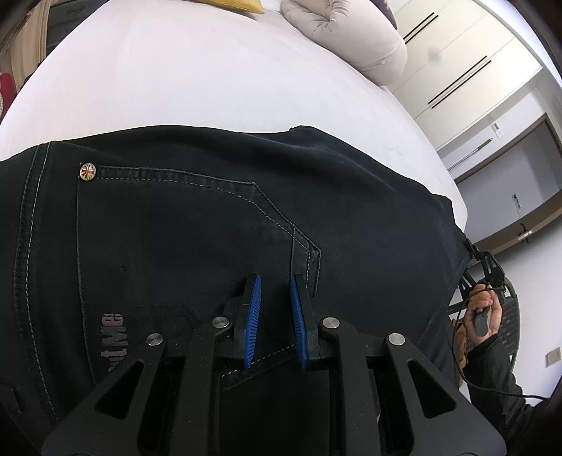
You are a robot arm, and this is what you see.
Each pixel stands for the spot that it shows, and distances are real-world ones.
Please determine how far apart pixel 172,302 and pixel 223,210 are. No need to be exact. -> About 60 mm
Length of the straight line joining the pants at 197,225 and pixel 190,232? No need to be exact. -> About 5 mm
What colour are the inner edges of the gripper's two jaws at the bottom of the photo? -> The inner edges of the jaws are blue.
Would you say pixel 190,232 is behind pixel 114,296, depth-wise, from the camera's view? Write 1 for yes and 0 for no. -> 1
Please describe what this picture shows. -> The picture shows a dark denim garment spread on a white surface that resembles a bed, with a gripper's two jaws in the foreground and a person's hand holding a device at the right.
